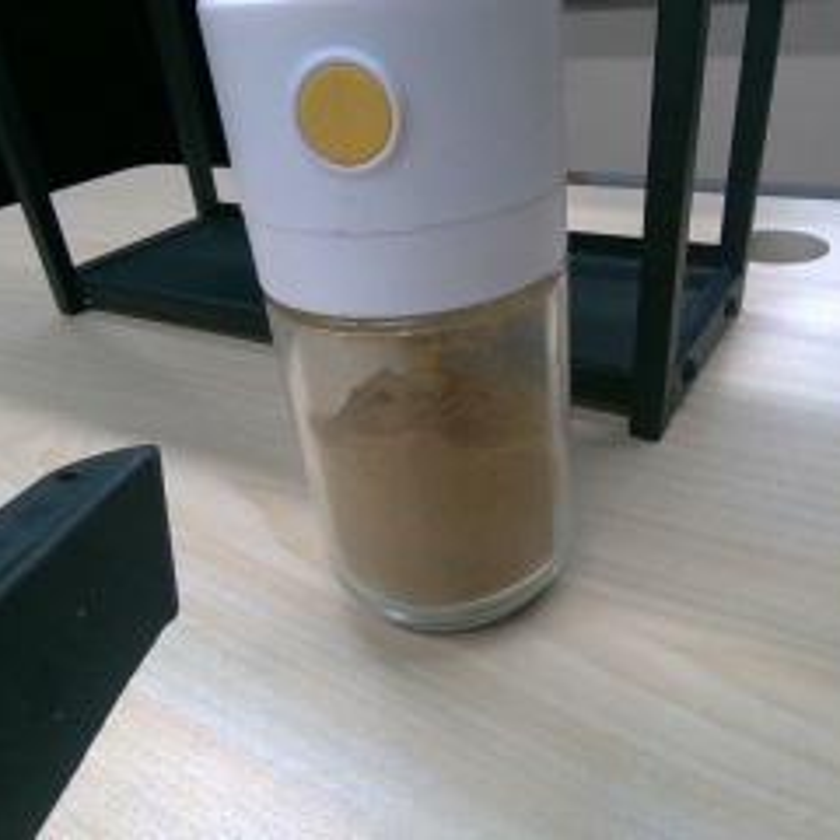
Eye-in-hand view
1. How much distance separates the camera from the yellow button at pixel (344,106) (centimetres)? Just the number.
9.3
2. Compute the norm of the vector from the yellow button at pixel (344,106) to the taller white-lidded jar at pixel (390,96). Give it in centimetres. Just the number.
0.6
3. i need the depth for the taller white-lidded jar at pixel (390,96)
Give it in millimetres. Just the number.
92
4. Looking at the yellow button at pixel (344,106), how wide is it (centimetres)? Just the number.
1.2
